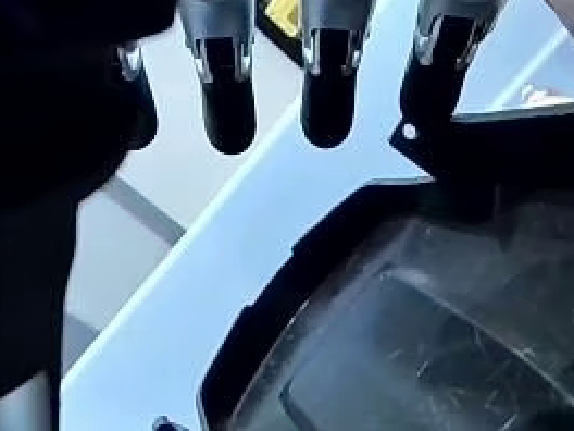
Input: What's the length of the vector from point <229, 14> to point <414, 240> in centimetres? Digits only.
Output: 21.4
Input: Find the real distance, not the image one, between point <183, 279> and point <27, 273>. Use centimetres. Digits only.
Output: 36.4
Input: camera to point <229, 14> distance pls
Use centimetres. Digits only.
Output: 14.4
